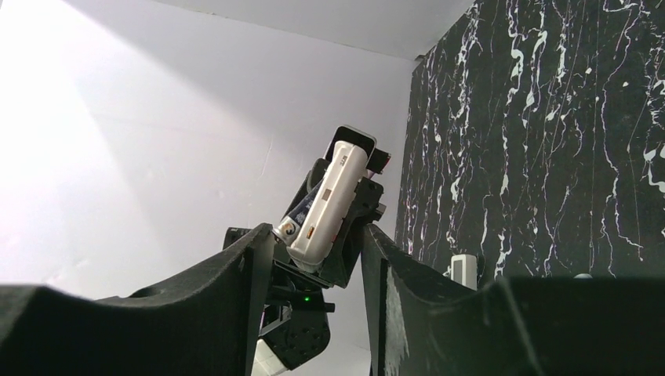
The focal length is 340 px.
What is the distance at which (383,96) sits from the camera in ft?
2.85

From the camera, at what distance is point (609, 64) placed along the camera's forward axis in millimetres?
321

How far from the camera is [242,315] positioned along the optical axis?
9.9 centimetres

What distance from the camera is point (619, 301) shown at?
3.3 cm

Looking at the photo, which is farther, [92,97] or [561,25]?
[92,97]

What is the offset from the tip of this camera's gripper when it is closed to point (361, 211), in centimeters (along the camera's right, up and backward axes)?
(2.9, 0.2, -11.3)

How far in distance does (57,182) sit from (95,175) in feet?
0.24

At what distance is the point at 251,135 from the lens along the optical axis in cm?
79.7

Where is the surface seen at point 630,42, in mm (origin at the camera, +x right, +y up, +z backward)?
(269, 134, -304)

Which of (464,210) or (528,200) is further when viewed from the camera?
(464,210)

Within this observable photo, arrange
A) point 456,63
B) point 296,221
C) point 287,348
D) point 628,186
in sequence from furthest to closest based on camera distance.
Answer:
point 456,63, point 287,348, point 628,186, point 296,221

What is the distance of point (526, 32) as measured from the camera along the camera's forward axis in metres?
0.45

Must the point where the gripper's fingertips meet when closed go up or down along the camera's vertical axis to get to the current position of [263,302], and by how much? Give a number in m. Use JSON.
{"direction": "down", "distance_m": 0.025}

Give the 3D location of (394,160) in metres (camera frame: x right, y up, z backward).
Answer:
(0.154, 0.076, -0.852)

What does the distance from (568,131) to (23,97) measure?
98.9 centimetres

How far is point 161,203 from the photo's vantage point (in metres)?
0.75

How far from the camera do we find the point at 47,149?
0.72 metres

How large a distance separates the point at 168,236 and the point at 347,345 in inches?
18.61

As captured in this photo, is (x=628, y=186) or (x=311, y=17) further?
(x=311, y=17)

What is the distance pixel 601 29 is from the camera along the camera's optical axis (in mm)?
337

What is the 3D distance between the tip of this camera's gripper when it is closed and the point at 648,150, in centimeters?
29.6

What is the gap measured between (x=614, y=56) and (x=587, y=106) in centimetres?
4.9

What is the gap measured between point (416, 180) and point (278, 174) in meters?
0.32

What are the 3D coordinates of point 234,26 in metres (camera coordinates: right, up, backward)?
(-0.238, 0.400, -0.817)

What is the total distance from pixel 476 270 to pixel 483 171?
0.467ft

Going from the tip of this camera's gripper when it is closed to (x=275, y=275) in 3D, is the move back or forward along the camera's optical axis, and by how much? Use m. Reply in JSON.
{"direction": "forward", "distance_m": 0.209}

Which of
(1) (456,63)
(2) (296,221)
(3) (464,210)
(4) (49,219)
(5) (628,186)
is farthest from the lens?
(4) (49,219)
